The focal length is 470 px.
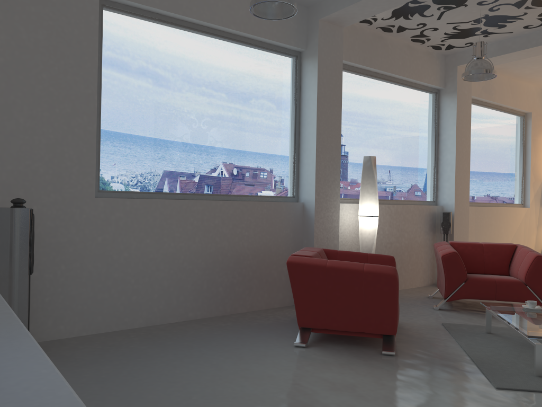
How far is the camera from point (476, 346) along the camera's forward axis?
396cm

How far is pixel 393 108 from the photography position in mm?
6693

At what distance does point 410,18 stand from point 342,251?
3.10 metres

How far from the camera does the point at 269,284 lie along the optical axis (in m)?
5.27

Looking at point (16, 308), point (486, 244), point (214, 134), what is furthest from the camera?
point (486, 244)

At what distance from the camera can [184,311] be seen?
4.66m

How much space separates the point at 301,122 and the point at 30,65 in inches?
115

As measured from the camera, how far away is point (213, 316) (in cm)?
485

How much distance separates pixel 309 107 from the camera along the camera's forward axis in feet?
18.0

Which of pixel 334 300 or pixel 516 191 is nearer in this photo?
pixel 334 300

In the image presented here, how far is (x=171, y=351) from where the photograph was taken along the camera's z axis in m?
3.70

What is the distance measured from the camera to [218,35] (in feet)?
16.3

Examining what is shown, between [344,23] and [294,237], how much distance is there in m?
2.56

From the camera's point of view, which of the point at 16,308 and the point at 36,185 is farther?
the point at 36,185

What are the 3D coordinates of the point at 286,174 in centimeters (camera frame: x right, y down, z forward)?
(18, -35, 556)

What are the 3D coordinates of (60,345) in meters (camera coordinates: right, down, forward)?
(-1.71, 1.15, 3.80)

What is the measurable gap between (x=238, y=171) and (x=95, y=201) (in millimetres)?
1612

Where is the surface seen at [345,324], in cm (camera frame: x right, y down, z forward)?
(62, 100, 390)

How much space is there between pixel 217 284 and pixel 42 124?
2.24 m

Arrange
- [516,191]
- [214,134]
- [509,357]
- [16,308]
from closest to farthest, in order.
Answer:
[16,308], [509,357], [214,134], [516,191]

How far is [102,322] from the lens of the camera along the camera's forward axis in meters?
4.18

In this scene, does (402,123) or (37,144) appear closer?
(37,144)

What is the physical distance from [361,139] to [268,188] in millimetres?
1683
